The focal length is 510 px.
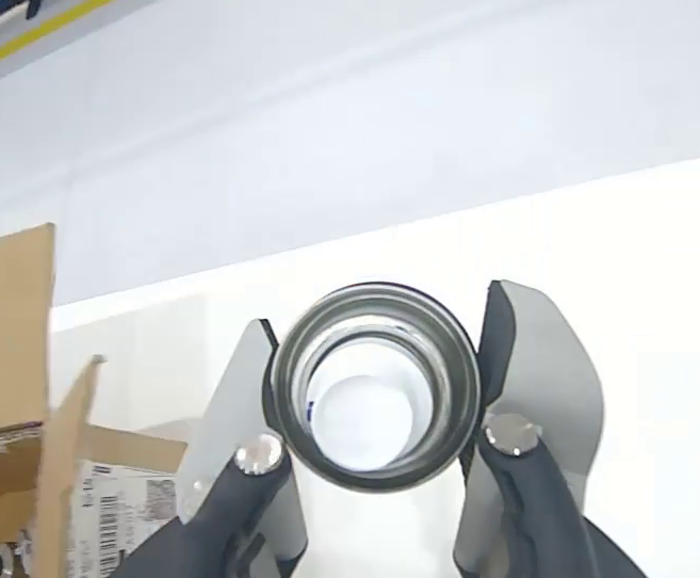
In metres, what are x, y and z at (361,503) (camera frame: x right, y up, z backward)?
(0.006, -0.154, -0.361)

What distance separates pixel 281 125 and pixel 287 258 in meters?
1.11

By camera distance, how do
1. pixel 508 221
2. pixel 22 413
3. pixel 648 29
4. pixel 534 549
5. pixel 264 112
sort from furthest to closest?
1. pixel 264 112
2. pixel 648 29
3. pixel 508 221
4. pixel 22 413
5. pixel 534 549

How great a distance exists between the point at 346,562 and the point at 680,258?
1.015 feet

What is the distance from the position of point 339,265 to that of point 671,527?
0.30m

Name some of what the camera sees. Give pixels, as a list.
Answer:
- shiny metal ring (378, 399)

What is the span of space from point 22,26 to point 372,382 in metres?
2.87

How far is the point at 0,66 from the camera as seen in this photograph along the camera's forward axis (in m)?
2.25

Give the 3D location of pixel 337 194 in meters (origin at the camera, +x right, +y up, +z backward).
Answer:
(-0.042, 0.224, -1.310)

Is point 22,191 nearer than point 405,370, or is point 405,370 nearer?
point 405,370

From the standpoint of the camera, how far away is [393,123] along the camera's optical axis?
4.349 ft

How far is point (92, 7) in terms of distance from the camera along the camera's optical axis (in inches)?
84.05

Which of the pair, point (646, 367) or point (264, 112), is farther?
point (264, 112)

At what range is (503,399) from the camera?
9.0cm

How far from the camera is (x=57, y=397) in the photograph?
0.51 meters

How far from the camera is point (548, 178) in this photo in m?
1.10

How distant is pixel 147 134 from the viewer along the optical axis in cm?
168.8

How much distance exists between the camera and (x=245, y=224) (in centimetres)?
139.1
